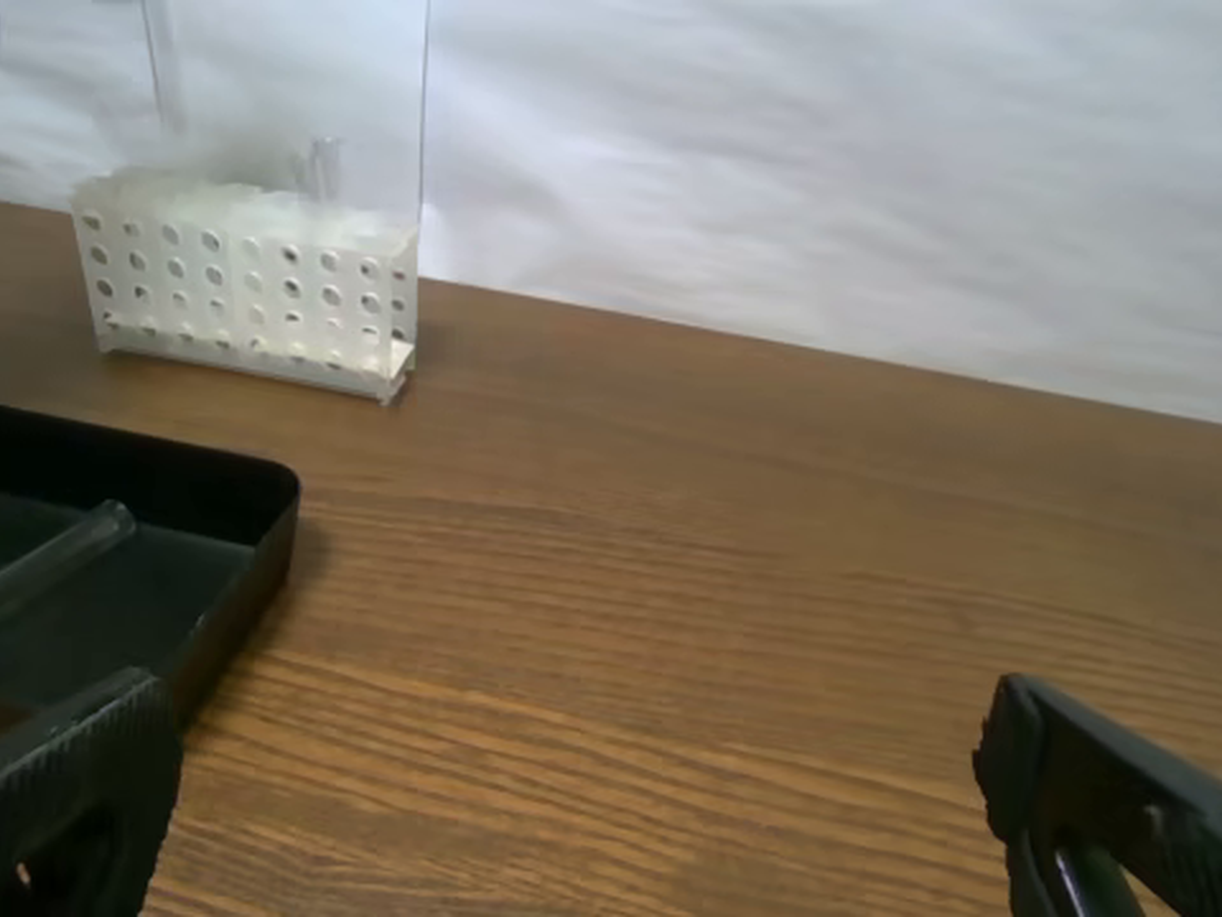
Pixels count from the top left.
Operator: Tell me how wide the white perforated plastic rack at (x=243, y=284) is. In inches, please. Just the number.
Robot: 4.1
